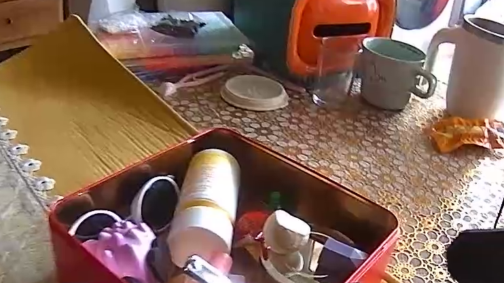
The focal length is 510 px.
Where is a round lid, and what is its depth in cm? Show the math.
Pixel: (254, 92)
Edges: (220, 93), (286, 93)
Apparent size = 286 - 220 = 66 px
Real size ≈ 8.4 cm
Distance = focal length · real size / apparent size = 510 · 8.4 / 66 = 64.9 cm
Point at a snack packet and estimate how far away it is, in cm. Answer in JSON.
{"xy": [468, 133], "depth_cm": 56.5}
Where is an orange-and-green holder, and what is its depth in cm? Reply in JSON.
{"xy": [318, 24], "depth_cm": 62.6}
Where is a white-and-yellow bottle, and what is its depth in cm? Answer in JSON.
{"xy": [206, 208], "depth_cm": 36.3}
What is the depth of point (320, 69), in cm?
62.7
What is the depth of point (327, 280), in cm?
33.6
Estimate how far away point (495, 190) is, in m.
0.50
